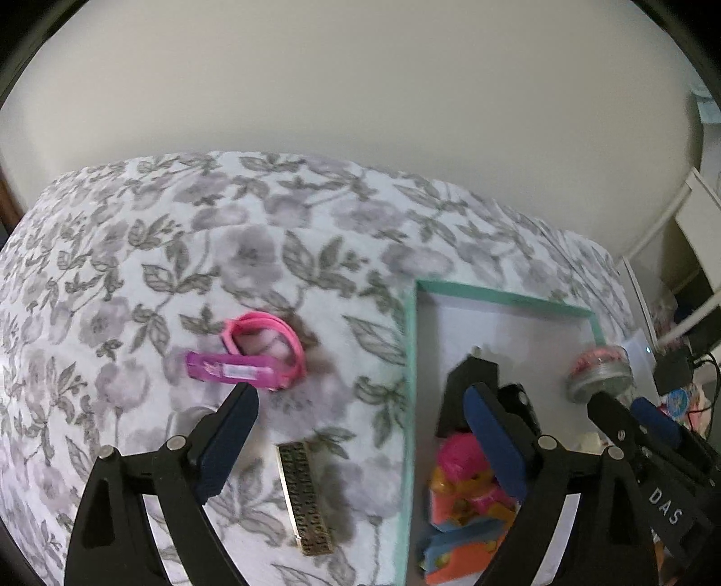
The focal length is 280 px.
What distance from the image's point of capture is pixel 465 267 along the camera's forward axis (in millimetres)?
263

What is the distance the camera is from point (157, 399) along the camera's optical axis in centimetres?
16.2

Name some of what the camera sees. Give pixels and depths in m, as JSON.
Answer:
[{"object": "patterned metal bar", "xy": [307, 496], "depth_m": 0.138}, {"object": "floral bedspread", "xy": [225, 235], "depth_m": 0.235}]

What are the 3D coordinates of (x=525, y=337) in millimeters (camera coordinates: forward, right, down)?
(230, 158, 26)

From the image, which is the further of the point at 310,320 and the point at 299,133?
the point at 299,133

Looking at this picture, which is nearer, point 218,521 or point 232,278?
point 218,521

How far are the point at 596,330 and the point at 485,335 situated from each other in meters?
0.15

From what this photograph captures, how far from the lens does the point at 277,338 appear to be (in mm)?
204

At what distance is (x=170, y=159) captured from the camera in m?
0.31

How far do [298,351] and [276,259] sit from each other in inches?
3.69

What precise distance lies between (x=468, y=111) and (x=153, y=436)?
18.11 inches

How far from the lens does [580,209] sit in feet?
1.06

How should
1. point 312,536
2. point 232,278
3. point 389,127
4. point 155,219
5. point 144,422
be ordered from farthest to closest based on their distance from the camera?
point 389,127 → point 155,219 → point 232,278 → point 144,422 → point 312,536

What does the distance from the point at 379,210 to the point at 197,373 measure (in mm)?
237

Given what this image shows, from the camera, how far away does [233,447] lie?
83mm

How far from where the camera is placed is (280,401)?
0.593ft

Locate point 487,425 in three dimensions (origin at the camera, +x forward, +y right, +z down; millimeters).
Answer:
(89, 47, 43)

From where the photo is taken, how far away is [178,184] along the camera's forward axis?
0.28m
